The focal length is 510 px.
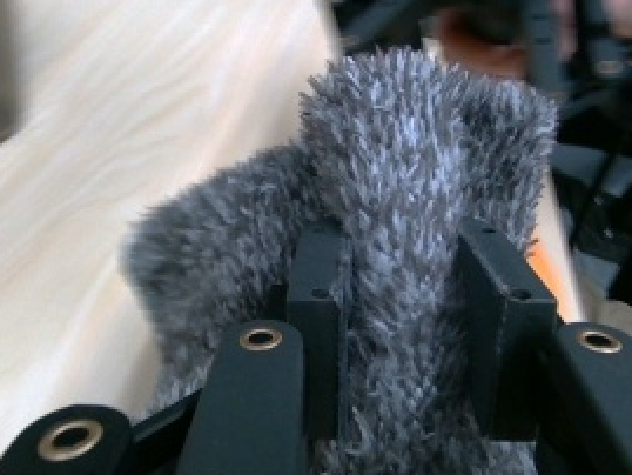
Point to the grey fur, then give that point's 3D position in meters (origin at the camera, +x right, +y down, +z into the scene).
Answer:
(419, 154), at (0.022, -0.017, 0.105)

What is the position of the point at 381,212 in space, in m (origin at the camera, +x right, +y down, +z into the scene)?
(0.013, -0.005, 0.099)

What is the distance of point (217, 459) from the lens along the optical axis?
5.4 cm

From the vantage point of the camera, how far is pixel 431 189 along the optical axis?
0.336 ft

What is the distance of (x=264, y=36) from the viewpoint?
380 mm

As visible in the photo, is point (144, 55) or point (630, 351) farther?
point (144, 55)

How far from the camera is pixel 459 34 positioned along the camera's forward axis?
9.51 inches

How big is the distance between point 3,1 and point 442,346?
25.1 cm

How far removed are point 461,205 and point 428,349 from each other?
0.033 meters

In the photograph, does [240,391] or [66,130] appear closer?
[240,391]

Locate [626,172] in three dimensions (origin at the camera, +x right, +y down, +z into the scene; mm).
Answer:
(897, -187, 1404)

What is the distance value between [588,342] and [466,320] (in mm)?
24

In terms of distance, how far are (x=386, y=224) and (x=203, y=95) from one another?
0.810ft

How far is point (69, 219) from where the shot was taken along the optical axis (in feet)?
0.766

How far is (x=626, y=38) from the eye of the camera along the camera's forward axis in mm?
298

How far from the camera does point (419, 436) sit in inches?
3.50

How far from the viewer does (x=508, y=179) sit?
11.8 centimetres

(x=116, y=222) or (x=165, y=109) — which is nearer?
(x=116, y=222)
